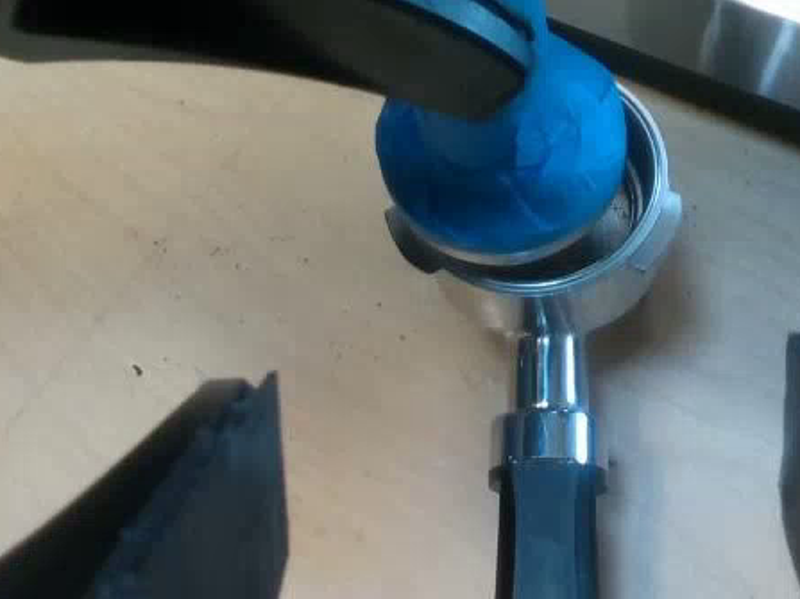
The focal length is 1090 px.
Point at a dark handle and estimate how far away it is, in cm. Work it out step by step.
Position in the image: (544, 558)
Edge pixels: (500, 529), (595, 529)
Span in the image = 595 - 500 = 95 px
Physical span ≈ 2.0 cm
Distance = focal length * physical span / span in the image = 1090 * 2.0 / 95 = 22.9 cm
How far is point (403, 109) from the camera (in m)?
0.217
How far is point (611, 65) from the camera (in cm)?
33.8
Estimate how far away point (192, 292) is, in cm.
31.1
